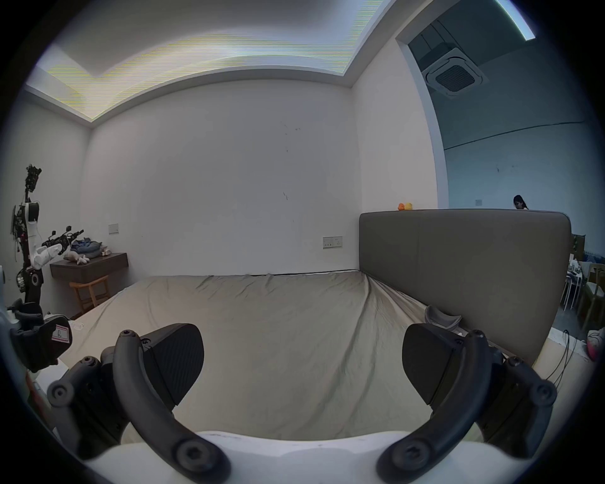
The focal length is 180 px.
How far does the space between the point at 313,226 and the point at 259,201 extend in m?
0.489

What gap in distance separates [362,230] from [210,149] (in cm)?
147.5

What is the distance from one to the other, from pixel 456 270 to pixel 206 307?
1244mm

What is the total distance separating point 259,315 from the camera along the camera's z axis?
0.814 m

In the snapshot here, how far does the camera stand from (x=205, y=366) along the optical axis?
1.448ft

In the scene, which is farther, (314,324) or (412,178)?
(412,178)

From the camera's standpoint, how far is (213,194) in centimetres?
131.8

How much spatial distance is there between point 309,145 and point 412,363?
1.619 m

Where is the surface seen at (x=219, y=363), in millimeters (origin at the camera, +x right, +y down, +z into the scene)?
(-277, 406, 471)

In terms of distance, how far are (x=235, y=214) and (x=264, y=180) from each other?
0.366m

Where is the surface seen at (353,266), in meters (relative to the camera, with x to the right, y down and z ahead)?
(0.474, 0.220, 1.601)

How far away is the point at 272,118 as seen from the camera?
1323 millimetres

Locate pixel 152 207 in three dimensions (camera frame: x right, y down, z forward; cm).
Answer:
(-133.2, -30.9, 121.3)

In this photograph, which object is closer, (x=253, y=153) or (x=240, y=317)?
(x=240, y=317)

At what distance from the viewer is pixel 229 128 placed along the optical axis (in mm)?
1265

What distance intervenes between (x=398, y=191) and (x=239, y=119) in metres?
1.412

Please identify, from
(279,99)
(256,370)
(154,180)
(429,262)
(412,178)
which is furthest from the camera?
(279,99)

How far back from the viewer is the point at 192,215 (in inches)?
51.21

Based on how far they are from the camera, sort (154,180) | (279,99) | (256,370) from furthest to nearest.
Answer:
(279,99), (154,180), (256,370)

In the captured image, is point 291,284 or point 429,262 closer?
point 429,262

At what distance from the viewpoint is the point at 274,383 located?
16.29 inches

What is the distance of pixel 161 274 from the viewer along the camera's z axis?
1297 millimetres

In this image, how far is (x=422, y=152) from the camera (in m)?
0.779
